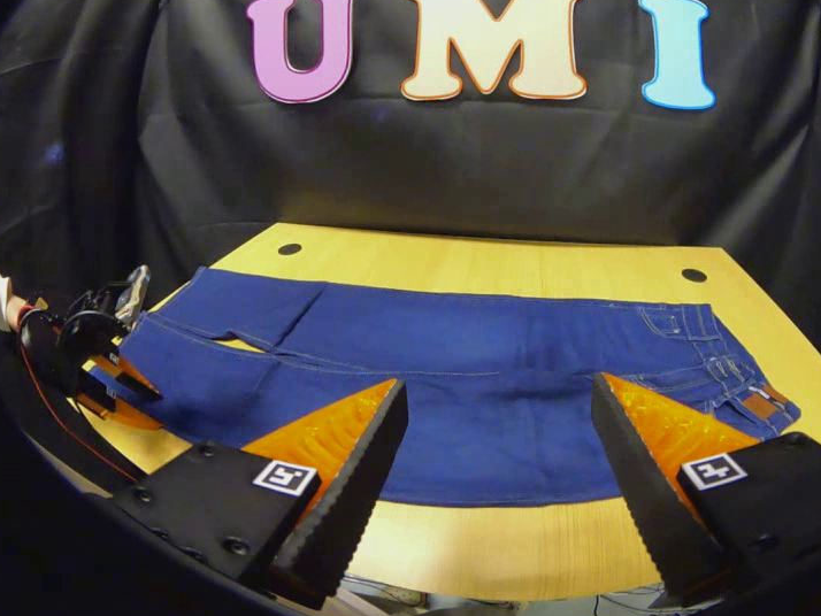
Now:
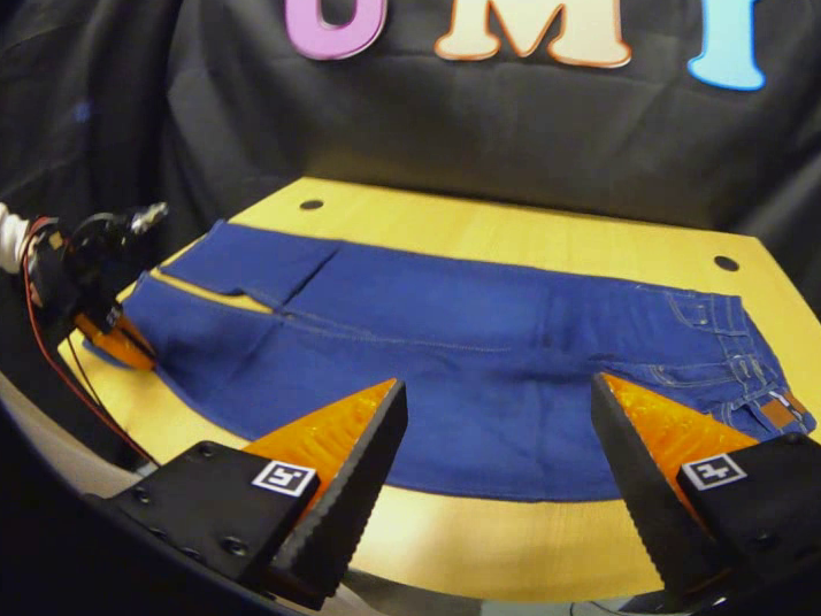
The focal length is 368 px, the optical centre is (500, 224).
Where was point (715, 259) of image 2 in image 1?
[683, 272]
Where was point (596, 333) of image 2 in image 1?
[576, 351]
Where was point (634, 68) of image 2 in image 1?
[590, 98]
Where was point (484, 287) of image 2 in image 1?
[466, 317]
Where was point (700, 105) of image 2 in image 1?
[656, 127]
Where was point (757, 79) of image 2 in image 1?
[708, 98]
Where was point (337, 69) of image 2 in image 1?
[306, 114]
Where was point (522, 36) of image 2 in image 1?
[483, 74]
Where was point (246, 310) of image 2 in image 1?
[242, 352]
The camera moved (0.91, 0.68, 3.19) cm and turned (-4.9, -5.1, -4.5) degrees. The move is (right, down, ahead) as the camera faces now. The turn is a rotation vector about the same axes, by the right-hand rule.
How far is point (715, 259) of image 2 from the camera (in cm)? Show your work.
Same point in image 1: (683, 272)
Lens distortion: too large to triangulate
Depth ≈ 57.6 cm
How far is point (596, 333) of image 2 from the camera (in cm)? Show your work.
Same point in image 1: (576, 351)
Lens distortion: too large to triangulate
Depth ≈ 42.0 cm
